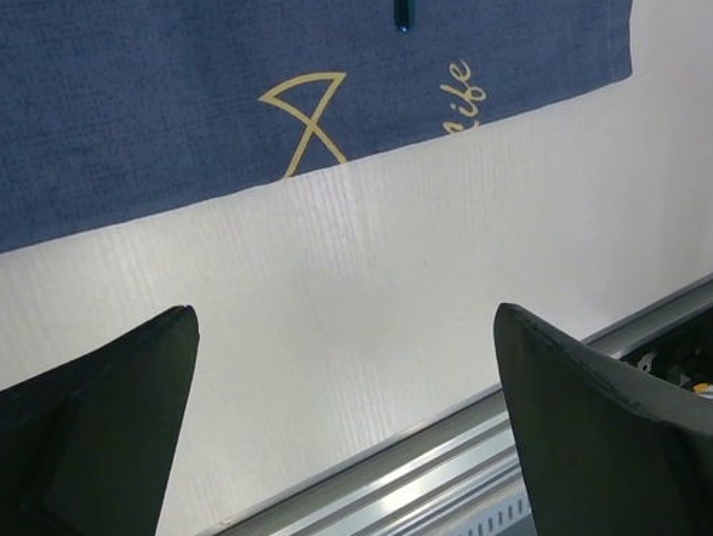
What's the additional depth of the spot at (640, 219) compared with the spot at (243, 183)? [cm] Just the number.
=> 17
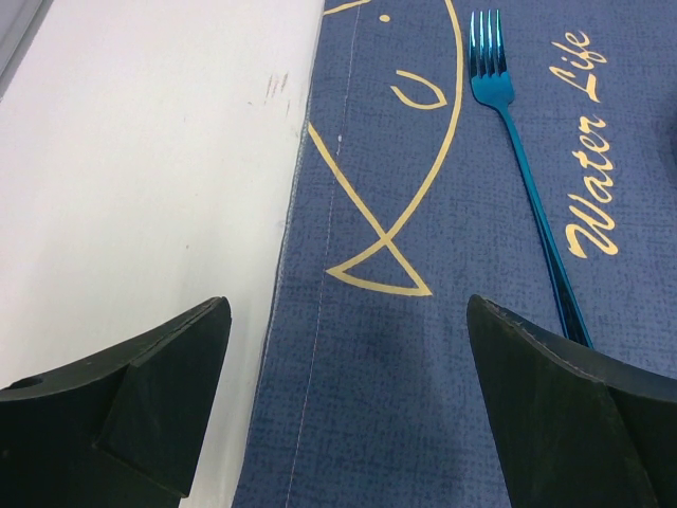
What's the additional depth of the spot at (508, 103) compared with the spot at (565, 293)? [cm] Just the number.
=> 4
